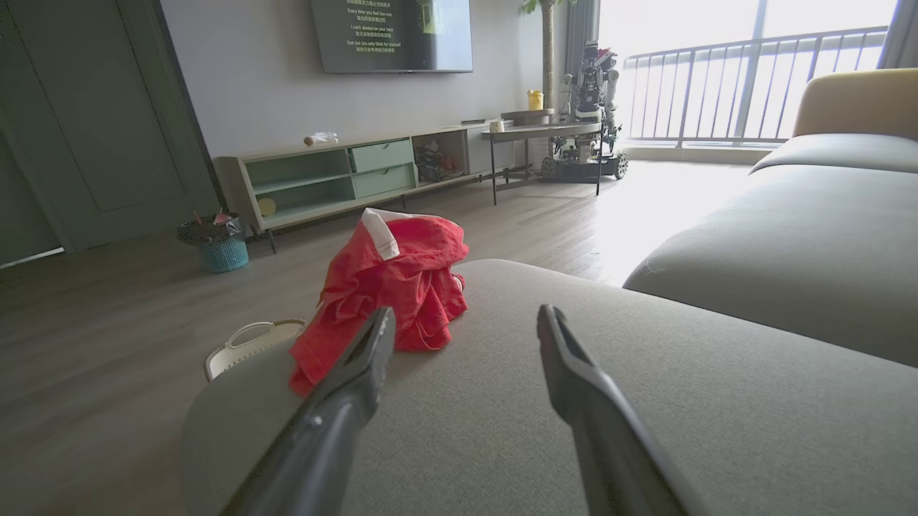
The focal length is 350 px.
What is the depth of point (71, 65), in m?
2.046
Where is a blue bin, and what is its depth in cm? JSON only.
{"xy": [224, 256], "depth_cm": 172.1}
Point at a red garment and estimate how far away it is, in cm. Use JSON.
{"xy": [406, 282], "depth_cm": 37.1}
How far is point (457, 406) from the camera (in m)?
0.295
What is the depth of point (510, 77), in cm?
317.5
